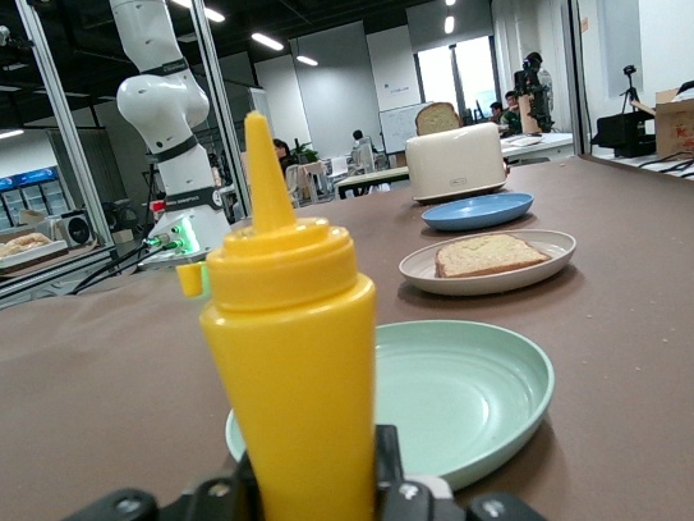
the spot at (486, 464) or the spot at (24, 484) in front = spot at (486, 464)
farther from viewpoint the spot at (286, 489) vs the spot at (625, 488) = spot at (625, 488)
dist the spot at (286, 489) to the spot at (311, 439) (mm) = 15
farther from lens, the spot at (127, 27) or the spot at (311, 439) = spot at (127, 27)
the spot at (127, 27)–the spot at (486, 464) distance (mm) = 1124
dist the spot at (316, 338) to the spot at (24, 484) (mm) = 333
